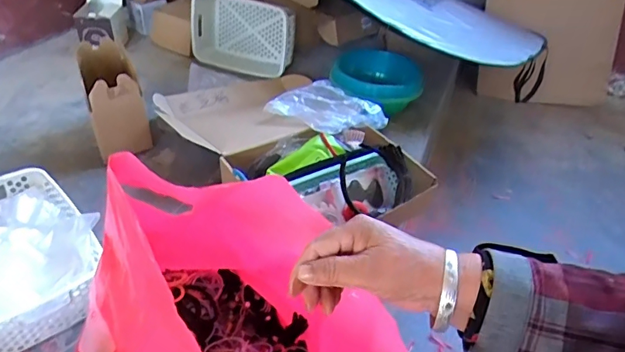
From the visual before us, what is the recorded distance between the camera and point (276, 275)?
58.8 centimetres

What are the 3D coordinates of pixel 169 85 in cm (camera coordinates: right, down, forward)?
(-39.9, -25.2, 129.9)

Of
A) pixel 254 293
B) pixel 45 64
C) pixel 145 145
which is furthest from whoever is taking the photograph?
pixel 45 64

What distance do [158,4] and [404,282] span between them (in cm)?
152.1

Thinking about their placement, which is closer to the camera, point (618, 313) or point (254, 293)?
point (618, 313)

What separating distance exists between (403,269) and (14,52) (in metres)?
1.495

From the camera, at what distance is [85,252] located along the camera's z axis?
2.271ft

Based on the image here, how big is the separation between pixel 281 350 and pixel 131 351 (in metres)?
0.193

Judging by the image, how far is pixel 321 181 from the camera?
82.7cm

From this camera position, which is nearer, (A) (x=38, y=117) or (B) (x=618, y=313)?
(B) (x=618, y=313)

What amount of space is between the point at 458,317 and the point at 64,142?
979mm

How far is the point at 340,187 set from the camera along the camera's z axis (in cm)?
83.5

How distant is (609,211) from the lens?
1.260 metres

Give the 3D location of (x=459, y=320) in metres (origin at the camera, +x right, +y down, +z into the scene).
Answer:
(0.116, 0.114, 0.367)

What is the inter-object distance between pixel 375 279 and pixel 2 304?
1.870 feet

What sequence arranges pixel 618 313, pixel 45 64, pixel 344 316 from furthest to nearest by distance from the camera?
pixel 45 64
pixel 344 316
pixel 618 313

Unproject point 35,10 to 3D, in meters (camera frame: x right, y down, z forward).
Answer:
(-0.904, -0.542, 1.523)

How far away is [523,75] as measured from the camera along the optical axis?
4.069 feet

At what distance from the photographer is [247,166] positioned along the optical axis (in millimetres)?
974

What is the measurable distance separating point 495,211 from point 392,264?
3.325ft

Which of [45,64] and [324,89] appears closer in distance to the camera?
[324,89]

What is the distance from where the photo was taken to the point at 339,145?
96.4 centimetres

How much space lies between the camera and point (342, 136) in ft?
3.280
